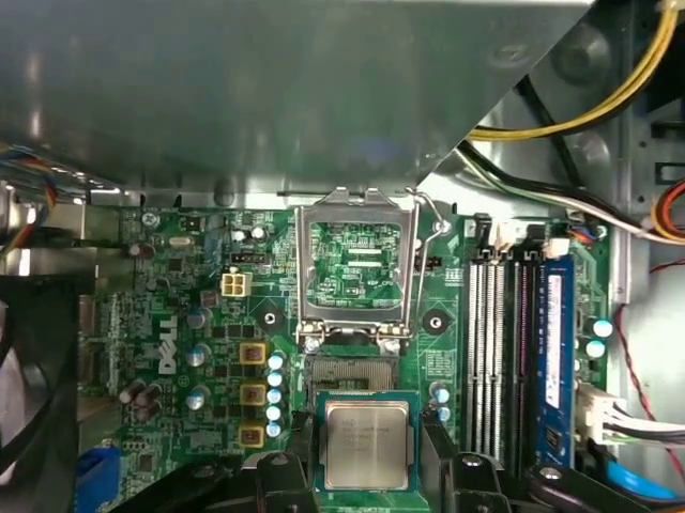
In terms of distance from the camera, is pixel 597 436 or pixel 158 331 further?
pixel 158 331

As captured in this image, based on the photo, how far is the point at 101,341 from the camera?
192 mm

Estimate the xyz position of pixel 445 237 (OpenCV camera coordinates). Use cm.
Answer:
(4.7, -1.1, 19.4)

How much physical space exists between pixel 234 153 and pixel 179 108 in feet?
0.123

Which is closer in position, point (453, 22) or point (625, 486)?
point (453, 22)

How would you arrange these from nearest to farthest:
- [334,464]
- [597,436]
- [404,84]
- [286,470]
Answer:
[404,84], [286,470], [334,464], [597,436]

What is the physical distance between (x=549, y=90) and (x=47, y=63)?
0.209 meters

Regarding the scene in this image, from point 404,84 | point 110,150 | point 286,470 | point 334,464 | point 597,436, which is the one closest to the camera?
point 404,84

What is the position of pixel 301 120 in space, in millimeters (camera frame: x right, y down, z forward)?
(-10, -33, 98)

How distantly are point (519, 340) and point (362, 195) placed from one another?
96mm

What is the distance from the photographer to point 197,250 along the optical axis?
193 millimetres

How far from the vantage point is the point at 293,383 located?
0.628 feet

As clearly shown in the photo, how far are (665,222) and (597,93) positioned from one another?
7.5 cm

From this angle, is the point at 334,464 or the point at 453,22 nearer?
the point at 453,22

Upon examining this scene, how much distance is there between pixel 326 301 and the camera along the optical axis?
19.3 centimetres

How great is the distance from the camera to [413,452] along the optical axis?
0.478ft

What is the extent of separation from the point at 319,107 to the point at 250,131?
26 millimetres

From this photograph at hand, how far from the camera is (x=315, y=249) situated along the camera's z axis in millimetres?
194

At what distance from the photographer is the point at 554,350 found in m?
0.171

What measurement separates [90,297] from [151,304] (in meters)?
0.026

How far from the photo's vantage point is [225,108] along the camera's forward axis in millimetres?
92

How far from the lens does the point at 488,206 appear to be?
0.202 m

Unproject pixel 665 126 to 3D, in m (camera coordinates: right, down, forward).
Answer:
(0.152, -0.064, 0.198)
